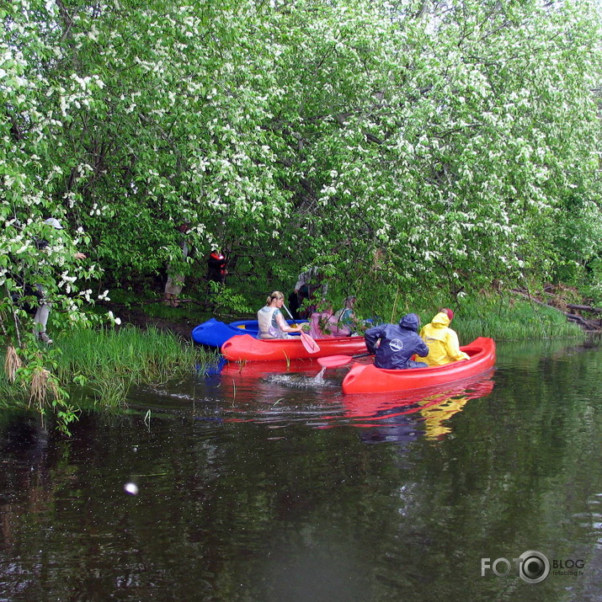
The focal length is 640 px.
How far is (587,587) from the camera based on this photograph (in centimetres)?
410

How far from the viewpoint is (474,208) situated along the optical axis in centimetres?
1102

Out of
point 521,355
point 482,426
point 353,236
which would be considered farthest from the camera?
point 521,355

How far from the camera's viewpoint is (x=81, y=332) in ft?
36.2

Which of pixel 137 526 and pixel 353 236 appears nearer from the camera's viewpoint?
pixel 137 526

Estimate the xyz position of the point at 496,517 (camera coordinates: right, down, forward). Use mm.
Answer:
(1526, 1691, 5020)

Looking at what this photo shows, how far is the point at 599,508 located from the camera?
5250mm

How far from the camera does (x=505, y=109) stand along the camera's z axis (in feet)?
36.3

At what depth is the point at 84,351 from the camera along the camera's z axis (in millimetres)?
10391

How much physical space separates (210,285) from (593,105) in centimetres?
902

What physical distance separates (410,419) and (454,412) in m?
0.82

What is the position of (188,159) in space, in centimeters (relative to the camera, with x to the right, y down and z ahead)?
(-158, -198, 898)

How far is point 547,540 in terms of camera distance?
467 centimetres

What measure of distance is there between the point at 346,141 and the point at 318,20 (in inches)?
93.7

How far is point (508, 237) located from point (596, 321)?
40.5ft

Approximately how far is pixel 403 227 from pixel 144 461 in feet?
21.8

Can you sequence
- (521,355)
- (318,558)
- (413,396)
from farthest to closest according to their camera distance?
(521,355) → (413,396) → (318,558)

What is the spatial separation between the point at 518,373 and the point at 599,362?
2885 millimetres

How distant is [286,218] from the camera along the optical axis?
1245 cm

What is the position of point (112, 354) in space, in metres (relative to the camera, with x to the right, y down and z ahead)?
(-3.09, 0.87, 10.52)

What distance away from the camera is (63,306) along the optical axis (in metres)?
5.93

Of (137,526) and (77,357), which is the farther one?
(77,357)

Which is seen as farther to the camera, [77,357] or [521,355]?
[521,355]
